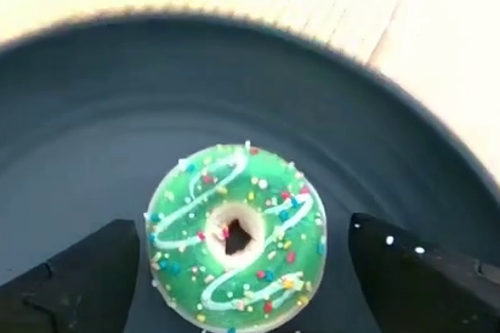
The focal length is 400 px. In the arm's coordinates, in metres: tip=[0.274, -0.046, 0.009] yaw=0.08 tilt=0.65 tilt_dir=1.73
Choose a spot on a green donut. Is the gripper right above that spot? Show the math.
Green donut: at (234, 238)
Where the gripper would land: (246, 229)
Gap right in the image: about -0.003 m
Gap up in the image: about -0.002 m
Image right, in the arm's axes = (cos(yaw), sin(yaw)) = (cos(0.08), sin(0.08)) = (0.997, 0.080)
Image up, in the arm's axes = (-sin(yaw), cos(yaw)) = (-0.080, 0.997)
Move = gap right * image right + gap up * image up = -0.003 * (0.997, 0.080) + (-0.002) * (-0.080, 0.997) = (-0.003, -0.002) m
Target = tip + move = (0.274, -0.046) + (-0.003, -0.002) = (0.271, -0.048) m
Distance to move = sqrt((-0.003)^2 + (-0.002)^2) = 0.004 m
Lined up (within 0.02 m)? 0.004 < 0.02, so yes
